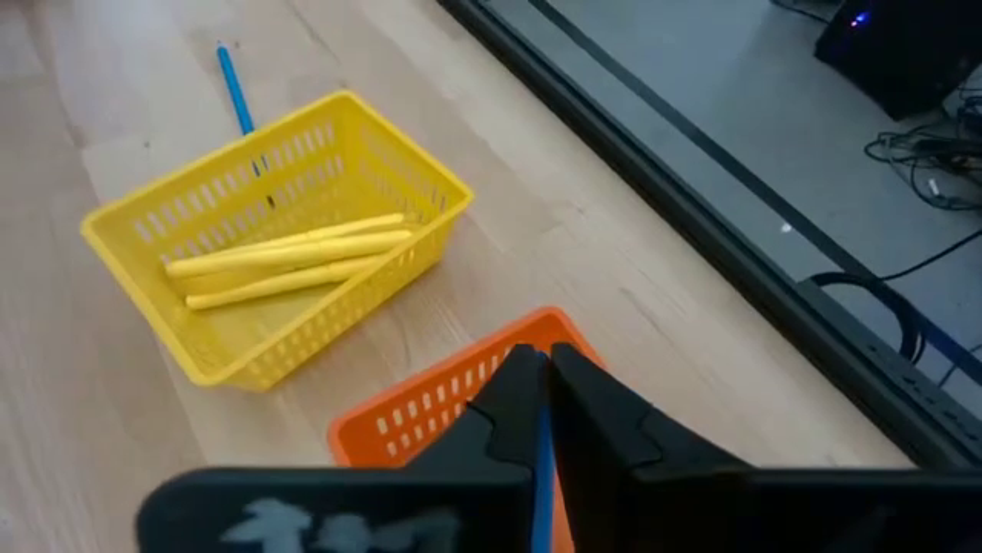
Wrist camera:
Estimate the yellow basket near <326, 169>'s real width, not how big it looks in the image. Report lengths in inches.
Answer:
6.0 in
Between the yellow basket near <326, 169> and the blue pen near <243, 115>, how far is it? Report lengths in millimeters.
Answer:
95 mm
